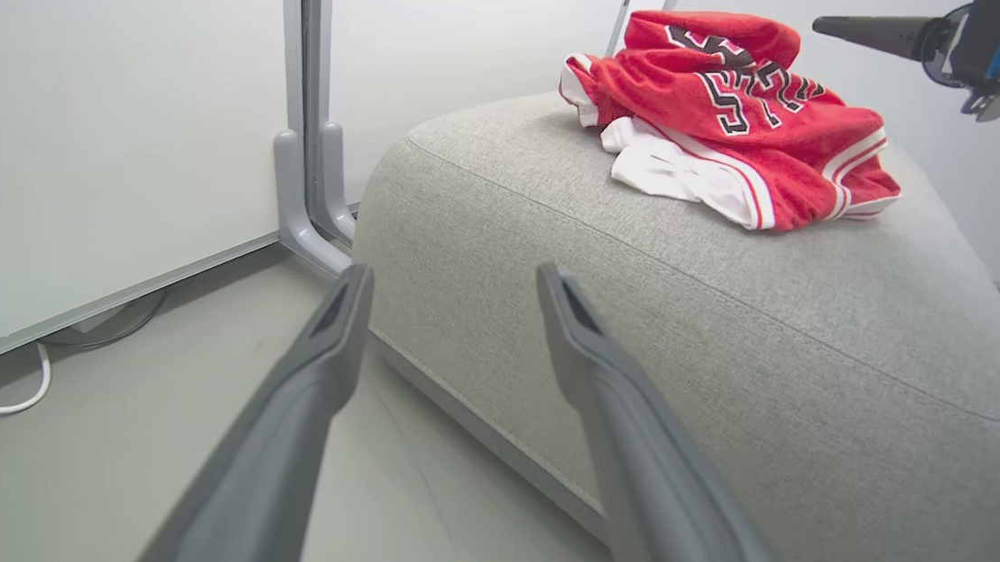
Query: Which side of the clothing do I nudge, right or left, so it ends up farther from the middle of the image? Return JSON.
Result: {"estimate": "left"}
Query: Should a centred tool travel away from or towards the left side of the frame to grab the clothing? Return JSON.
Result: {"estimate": "away from"}
